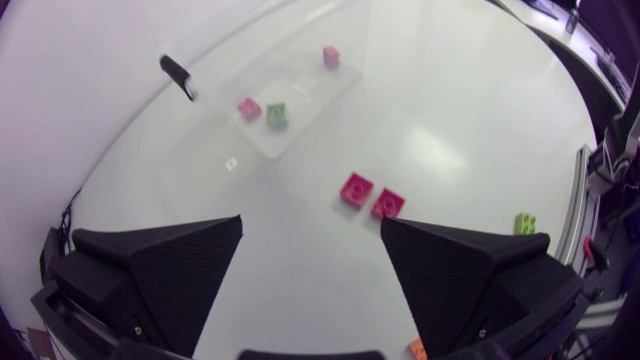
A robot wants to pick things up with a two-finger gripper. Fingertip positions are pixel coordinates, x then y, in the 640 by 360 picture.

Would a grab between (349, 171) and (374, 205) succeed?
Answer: Yes

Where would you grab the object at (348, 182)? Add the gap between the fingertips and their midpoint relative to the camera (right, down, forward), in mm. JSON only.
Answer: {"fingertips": [[339, 182], [374, 203]], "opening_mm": 54, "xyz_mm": [59, 38, 284]}

